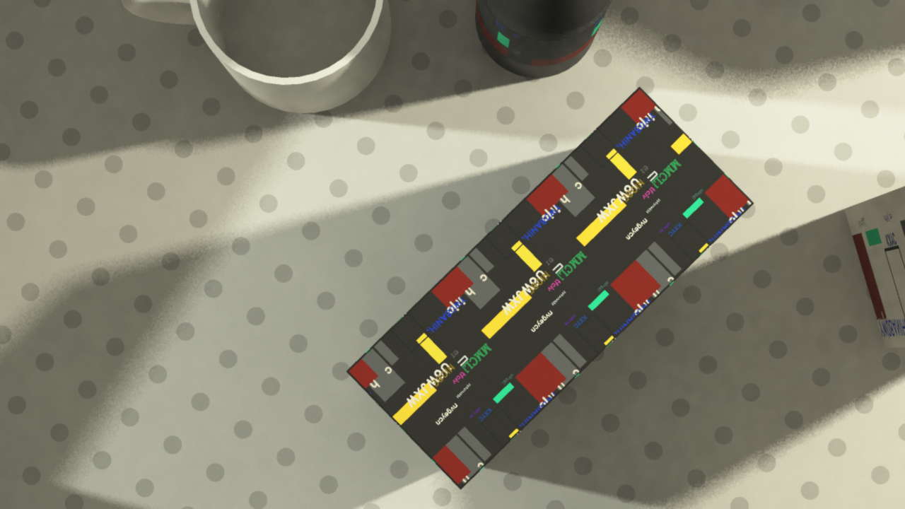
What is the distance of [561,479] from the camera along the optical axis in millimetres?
955

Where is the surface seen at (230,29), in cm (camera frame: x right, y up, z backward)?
(-10.8, 10.9, -96.2)

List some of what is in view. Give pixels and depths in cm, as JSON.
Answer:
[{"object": "box", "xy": [549, 288], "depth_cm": 76.1}]

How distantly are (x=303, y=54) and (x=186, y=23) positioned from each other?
0.059 metres

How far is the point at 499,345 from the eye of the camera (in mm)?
760

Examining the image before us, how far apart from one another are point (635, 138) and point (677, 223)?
0.119 ft

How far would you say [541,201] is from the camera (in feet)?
2.503

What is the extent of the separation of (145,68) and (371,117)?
113 millimetres

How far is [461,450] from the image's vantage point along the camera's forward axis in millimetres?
758

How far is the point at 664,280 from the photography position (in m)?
0.761

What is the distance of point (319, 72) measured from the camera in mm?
863

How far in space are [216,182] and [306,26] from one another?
0.087m

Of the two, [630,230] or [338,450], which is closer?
[630,230]

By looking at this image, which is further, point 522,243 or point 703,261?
point 703,261

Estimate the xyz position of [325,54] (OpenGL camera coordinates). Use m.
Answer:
(-0.061, 0.097, -0.962)

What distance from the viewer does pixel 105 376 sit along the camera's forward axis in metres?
0.958

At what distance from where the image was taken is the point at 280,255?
96.1cm

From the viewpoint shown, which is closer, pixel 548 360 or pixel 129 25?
pixel 548 360
